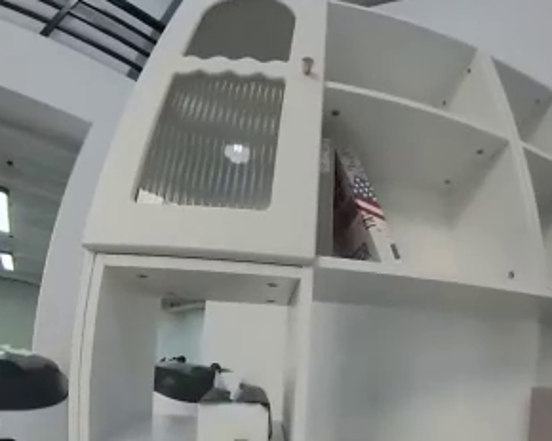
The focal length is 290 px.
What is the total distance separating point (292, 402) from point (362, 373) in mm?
767

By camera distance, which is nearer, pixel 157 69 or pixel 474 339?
pixel 157 69

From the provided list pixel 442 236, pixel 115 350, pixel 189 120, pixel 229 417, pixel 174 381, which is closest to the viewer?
pixel 229 417

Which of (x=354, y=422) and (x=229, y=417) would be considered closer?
(x=229, y=417)

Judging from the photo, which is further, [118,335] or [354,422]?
[354,422]

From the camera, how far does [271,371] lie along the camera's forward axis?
123.4cm

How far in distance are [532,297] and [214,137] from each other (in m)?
0.57

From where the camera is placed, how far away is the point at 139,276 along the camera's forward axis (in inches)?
15.25

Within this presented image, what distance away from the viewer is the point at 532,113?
0.71 meters

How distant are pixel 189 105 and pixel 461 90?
0.68 m

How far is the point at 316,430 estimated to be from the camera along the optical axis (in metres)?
0.94

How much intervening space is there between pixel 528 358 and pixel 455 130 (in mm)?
637

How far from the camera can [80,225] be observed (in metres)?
1.45

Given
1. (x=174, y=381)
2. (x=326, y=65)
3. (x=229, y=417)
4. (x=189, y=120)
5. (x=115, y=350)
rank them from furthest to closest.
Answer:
1. (x=174, y=381)
2. (x=326, y=65)
3. (x=189, y=120)
4. (x=115, y=350)
5. (x=229, y=417)

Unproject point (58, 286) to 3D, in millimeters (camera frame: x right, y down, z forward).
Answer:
(-1151, 263, 1326)

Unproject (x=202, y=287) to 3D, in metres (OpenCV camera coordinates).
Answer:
(-0.116, 0.101, 0.438)

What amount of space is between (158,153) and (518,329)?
950 mm

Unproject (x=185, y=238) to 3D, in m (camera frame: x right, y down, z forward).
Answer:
(-0.109, 0.019, 0.348)

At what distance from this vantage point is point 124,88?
1839 millimetres

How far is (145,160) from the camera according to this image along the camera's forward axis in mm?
405

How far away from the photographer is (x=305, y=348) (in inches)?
12.16

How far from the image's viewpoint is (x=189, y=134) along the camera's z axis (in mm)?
428

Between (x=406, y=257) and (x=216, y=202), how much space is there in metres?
0.46
